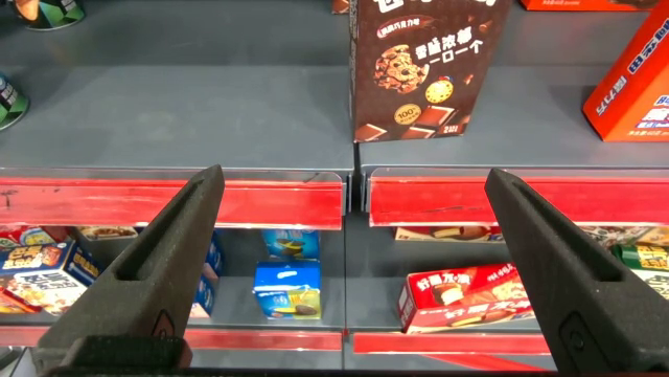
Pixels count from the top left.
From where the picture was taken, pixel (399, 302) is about 632mm away.
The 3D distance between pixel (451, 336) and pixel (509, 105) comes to 472mm.
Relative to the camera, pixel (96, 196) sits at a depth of 270mm.
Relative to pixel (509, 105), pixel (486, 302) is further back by 231mm.
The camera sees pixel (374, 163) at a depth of 285mm.
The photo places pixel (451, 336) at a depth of 634mm.
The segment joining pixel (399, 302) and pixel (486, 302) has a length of 150mm.
